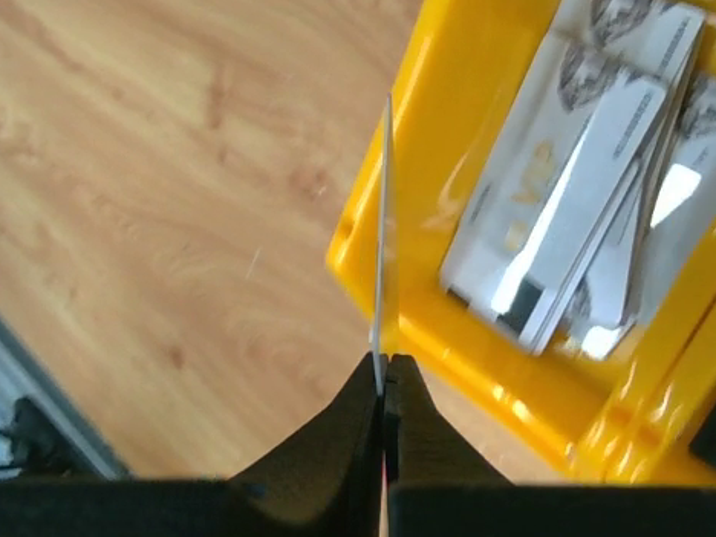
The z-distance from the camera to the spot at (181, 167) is 42.2 centimeters.
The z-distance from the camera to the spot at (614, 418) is 17.8 centimeters.
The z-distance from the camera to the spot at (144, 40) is 43.2 centimeters.
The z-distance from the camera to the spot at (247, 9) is 37.0 centimeters.
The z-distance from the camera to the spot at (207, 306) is 42.0 centimeters.
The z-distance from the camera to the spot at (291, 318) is 37.3 centimeters.
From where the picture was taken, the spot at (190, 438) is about 44.7 centimeters away.
